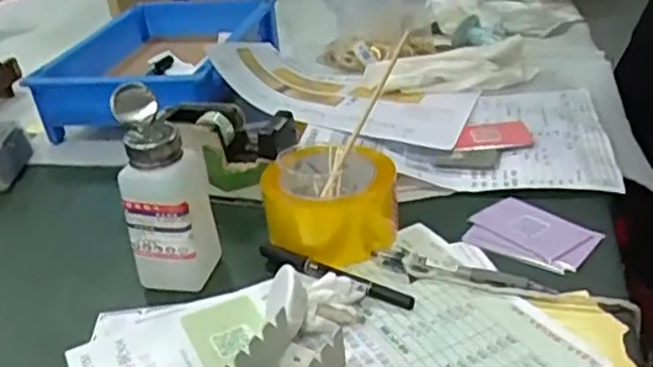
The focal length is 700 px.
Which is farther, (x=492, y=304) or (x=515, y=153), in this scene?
(x=515, y=153)

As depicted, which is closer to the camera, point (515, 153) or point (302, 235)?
point (302, 235)

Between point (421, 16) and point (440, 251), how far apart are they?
44.4 centimetres

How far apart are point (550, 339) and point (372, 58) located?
47.9 centimetres

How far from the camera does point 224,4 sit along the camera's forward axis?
902mm

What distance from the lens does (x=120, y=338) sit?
492mm

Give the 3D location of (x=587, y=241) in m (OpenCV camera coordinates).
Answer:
(0.202, 0.045, 0.544)

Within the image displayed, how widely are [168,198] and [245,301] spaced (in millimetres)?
95

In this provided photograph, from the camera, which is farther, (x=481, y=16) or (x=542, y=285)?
(x=481, y=16)

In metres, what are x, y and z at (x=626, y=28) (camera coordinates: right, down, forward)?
(0.886, -0.457, 2.075)

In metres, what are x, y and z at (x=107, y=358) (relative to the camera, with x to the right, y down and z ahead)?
(-0.148, 0.119, 0.472)

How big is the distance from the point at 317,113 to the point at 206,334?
1.004 feet

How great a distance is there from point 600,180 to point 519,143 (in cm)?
8.9

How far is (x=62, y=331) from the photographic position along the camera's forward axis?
19.79 inches

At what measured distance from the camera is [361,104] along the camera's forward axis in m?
0.745

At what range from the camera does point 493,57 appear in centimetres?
79.4

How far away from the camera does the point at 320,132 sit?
2.226ft

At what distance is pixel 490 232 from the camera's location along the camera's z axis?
565 millimetres

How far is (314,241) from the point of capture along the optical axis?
55.8 cm

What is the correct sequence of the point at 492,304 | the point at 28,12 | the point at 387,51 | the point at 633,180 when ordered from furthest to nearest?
the point at 28,12 > the point at 387,51 > the point at 633,180 > the point at 492,304

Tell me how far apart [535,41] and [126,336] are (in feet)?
2.059

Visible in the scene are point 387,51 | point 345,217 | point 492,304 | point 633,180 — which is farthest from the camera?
point 387,51

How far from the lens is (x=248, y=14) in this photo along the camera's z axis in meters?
0.896
